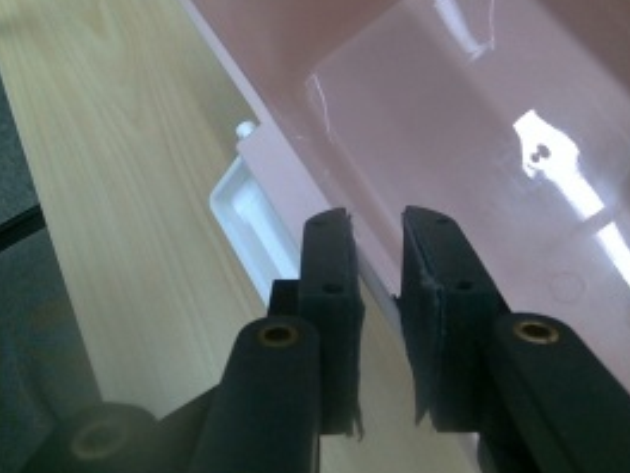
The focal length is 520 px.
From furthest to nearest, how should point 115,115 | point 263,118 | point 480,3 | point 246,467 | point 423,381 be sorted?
point 115,115 > point 480,3 > point 263,118 > point 423,381 > point 246,467

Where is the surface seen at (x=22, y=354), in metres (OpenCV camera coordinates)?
(-0.193, 0.078, 0.350)

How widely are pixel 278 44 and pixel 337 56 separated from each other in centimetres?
3.7

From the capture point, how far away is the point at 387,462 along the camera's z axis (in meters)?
0.221

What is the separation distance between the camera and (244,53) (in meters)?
0.218

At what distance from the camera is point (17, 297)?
358 millimetres

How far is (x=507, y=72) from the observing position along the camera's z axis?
23.7cm

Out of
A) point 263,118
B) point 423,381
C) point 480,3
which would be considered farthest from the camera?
point 480,3

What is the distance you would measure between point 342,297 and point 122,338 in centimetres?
22.0

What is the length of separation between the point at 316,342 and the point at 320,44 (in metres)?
0.215

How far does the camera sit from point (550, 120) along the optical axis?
228 millimetres

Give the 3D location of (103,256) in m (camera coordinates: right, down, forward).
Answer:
(-0.112, 0.011, 0.279)

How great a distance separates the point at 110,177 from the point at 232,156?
7.2 cm

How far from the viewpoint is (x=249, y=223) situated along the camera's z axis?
0.476 ft

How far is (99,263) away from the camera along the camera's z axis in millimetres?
279

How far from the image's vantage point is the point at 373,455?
22.3 cm

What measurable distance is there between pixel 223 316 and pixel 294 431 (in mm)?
204

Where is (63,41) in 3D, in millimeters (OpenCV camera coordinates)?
(-154, -119, 317)

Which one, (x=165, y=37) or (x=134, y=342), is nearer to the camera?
(x=134, y=342)

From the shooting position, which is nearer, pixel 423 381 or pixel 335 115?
pixel 423 381

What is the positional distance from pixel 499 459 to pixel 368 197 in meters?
0.181

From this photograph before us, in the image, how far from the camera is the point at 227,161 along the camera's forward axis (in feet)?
0.886

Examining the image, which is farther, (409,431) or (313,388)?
(409,431)
